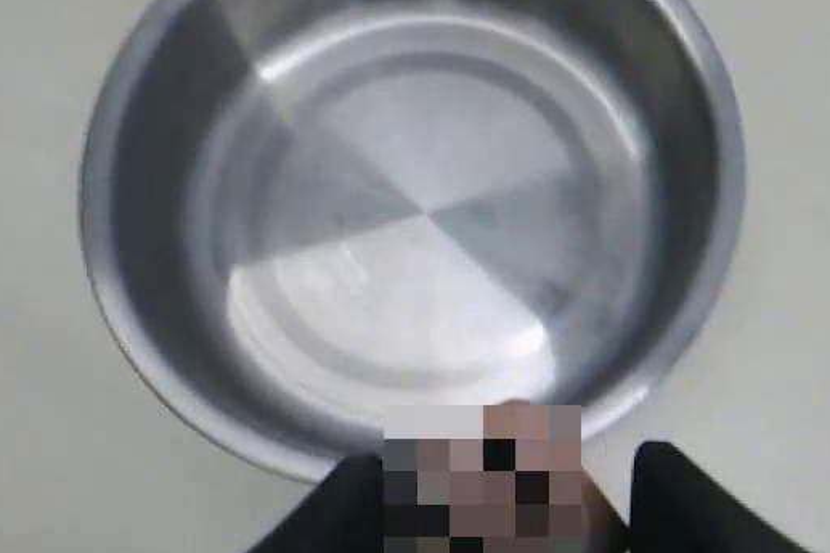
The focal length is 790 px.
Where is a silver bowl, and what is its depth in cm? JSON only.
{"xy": [416, 209], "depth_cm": 26.0}
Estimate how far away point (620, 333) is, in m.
0.244
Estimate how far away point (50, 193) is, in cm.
26.4
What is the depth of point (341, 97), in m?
0.266
